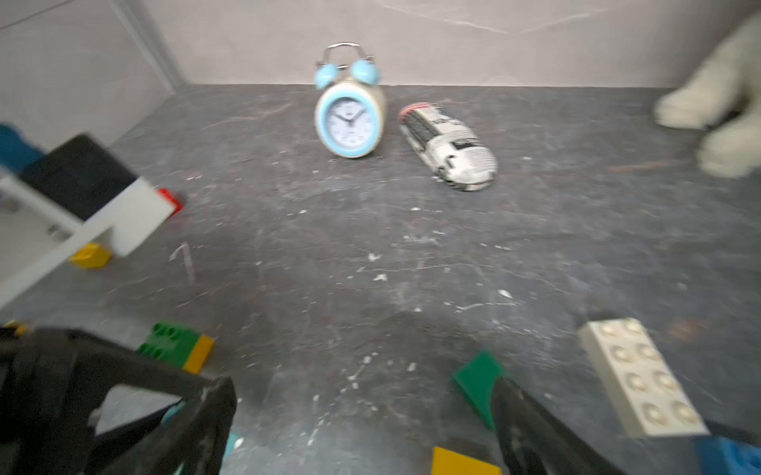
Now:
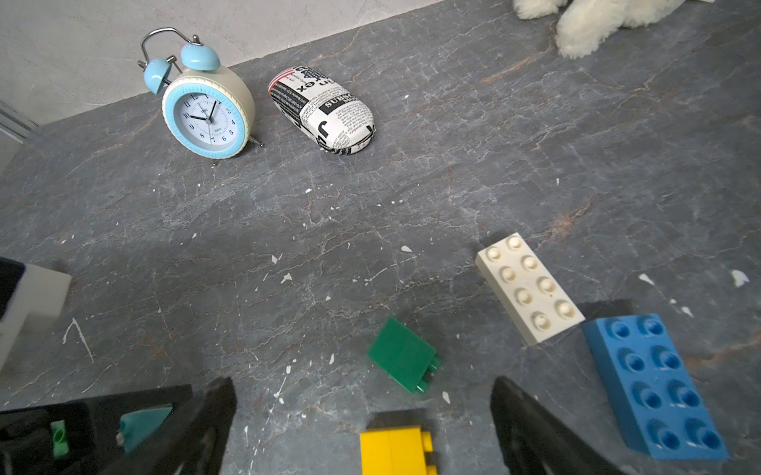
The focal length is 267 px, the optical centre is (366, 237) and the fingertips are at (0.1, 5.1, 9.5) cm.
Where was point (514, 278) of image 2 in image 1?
[628, 361]
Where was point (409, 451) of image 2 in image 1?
out of view
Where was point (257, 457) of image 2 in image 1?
[322, 427]
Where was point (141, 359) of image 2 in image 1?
[234, 298]
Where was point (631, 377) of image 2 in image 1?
out of view
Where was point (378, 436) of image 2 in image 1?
[455, 457]
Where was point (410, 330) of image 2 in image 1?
[501, 371]
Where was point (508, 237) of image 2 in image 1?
[624, 320]
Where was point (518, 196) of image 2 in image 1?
[635, 286]
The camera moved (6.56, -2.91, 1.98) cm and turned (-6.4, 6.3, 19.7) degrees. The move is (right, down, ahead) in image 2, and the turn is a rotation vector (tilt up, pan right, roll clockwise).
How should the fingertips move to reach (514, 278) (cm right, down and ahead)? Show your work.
In image 1: (628, 361)
Lens distortion: small
With the camera's turn undone = (628, 361) rotated by (6.4, -6.3, -19.7) degrees = (588, 239)
Disparity in x = 588 - 514 = 74 px
Pixels from centre = 588 - 366 = 222 px
Depth = (focal length * move right - pixels from centre * move ahead) / disparity = (267 * 6.56 - 222 * 1.98) / 74 = (1751.52 - 439.56) / 74 = 1311.96 / 74 = 17.7 cm
Right of the camera ~ 9.9 cm
Down from the camera ~ 2.5 cm
Offset = (right, down, depth) - fingertips = (9.9, 2.5, 17.7) - (0.1, 5.1, 9.5) = (9.8, -2.6, 8.2) cm
Is that point where the fingertips would close? no
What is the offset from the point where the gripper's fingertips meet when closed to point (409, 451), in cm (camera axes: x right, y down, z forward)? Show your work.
In image 1: out of view, so can't triangulate
Depth by eye ~ 15.8 cm
Right of the camera ~ 2.6 cm
Down from the camera ~ 11.8 cm
Offset = (right, down, depth) - fingertips = (2.6, 11.8, 15.8) - (0.1, 5.1, 9.5) = (2.5, 6.7, 6.3) cm
Is that point where the fingertips would close? no
